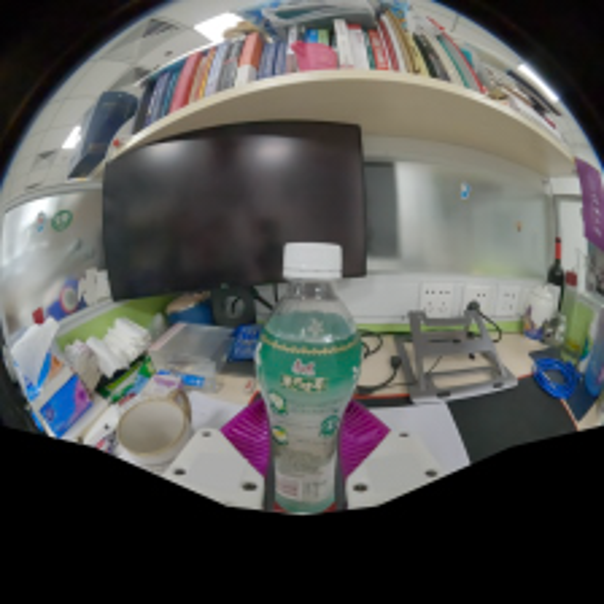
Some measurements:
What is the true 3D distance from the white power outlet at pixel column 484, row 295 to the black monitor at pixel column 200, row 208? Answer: roughly 649mm
